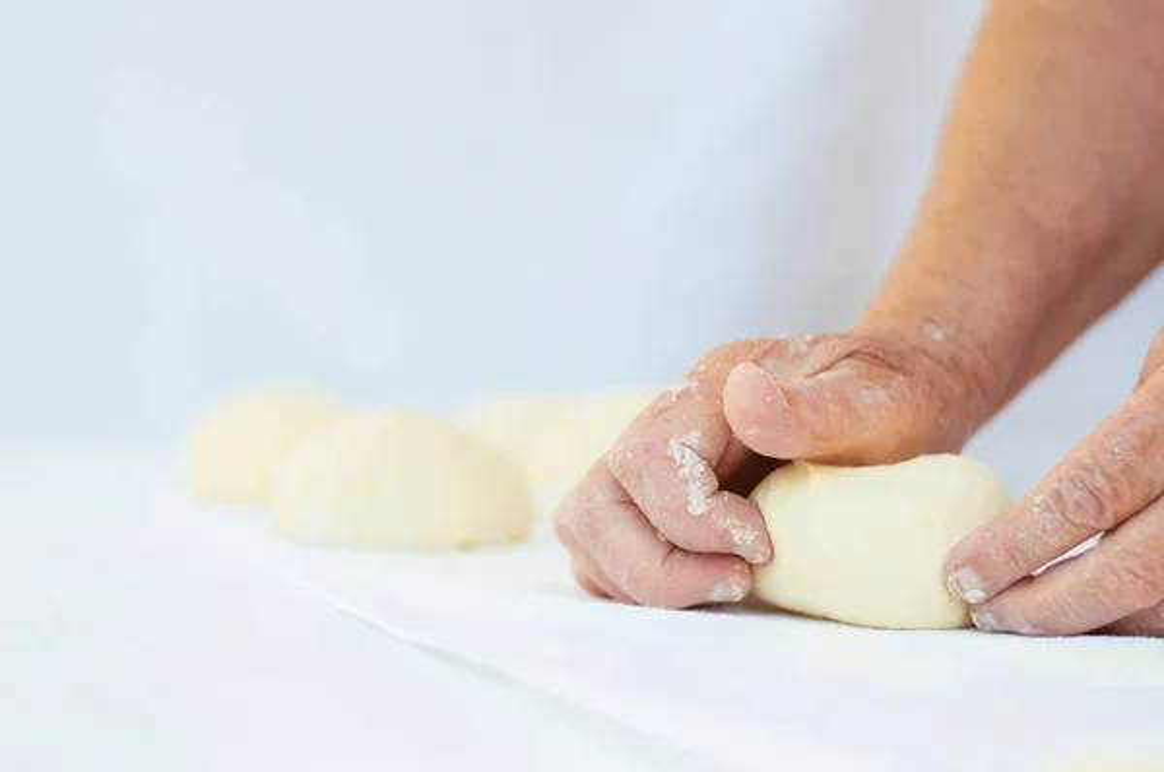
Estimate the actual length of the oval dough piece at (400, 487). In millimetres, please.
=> 95
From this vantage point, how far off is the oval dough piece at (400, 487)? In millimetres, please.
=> 709
